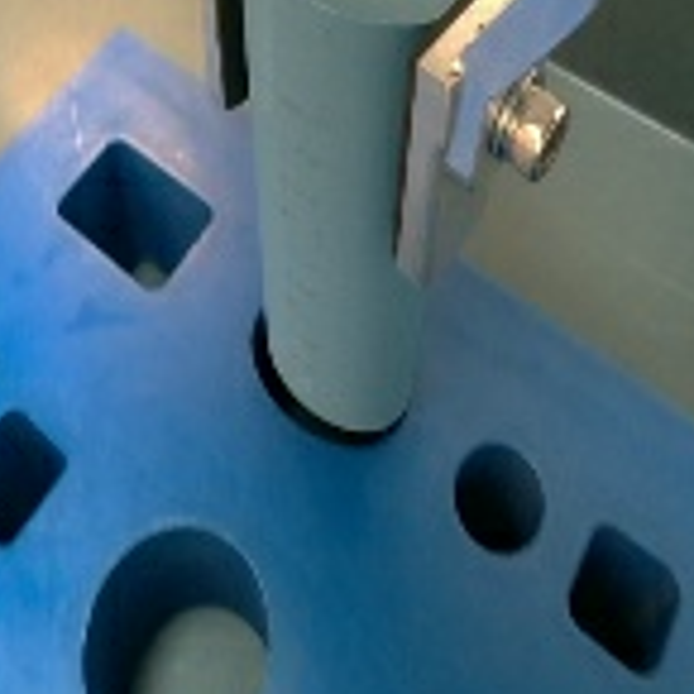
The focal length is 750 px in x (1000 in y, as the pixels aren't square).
Which is farther from the spot the photo was taken from, pixel 64,107 or pixel 294,361?

pixel 64,107

What's the depth of pixel 423,418 in this frame (cm)? Leave out the unit.

19.9

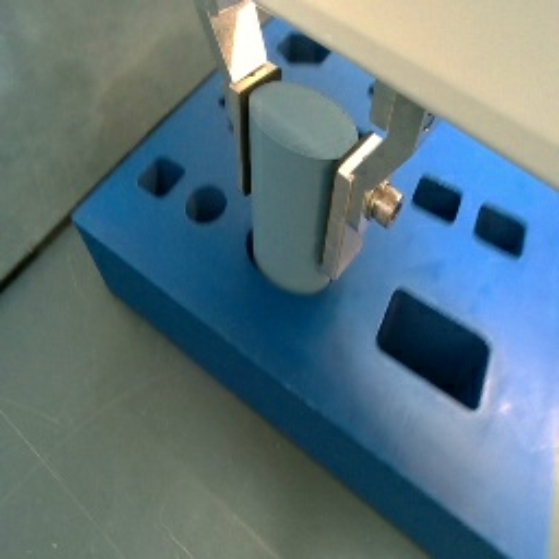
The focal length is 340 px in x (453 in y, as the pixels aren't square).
Which is farther from the spot the photo was taken from, pixel 191,483 or pixel 346,457?

pixel 191,483

What's the depth of pixel 201,191 in this frame (cm)? Leave out the unit.

19.2

